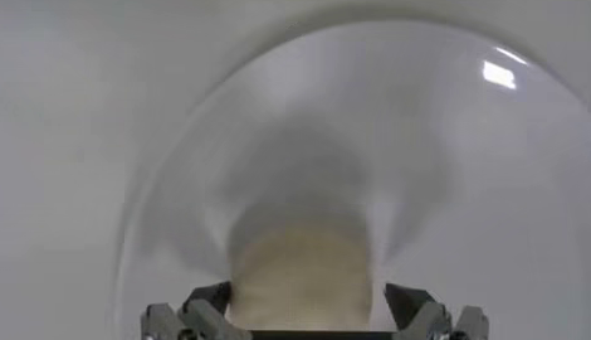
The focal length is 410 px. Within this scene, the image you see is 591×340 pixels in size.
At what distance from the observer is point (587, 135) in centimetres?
25.9

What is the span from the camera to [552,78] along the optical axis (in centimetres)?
26.2

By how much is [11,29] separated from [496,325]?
1.118 ft

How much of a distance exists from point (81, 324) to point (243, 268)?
0.318 feet

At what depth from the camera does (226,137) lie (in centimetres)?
23.5

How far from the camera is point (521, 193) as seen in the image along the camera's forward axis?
261 millimetres

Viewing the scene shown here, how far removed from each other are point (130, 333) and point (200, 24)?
185 mm

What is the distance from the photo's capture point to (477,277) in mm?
253

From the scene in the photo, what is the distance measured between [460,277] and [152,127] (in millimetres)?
208

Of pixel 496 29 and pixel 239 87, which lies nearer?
pixel 239 87

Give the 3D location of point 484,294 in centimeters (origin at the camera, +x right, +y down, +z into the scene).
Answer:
(11.8, 7.7, 25.3)

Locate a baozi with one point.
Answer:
(298, 278)

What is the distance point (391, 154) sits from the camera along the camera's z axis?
25.3cm

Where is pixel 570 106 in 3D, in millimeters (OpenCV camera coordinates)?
(172, -39, 261)

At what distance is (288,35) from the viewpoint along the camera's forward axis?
0.845 ft

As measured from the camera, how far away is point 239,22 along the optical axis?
0.26 meters

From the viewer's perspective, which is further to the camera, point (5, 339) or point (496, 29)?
point (496, 29)
